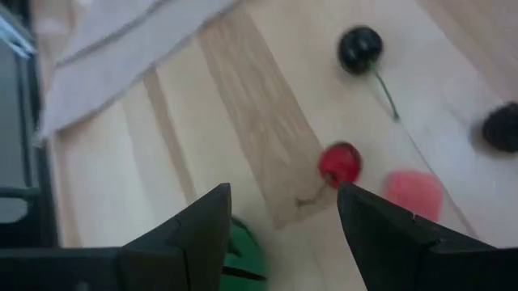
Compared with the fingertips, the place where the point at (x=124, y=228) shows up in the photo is lower.
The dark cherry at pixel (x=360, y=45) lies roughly 9.0 centimetres from the fingertips.
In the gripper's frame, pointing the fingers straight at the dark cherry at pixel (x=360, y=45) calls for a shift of 4.3 centimetres right and 5.8 centimetres up.
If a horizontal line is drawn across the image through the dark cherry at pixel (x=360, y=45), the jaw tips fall below it.
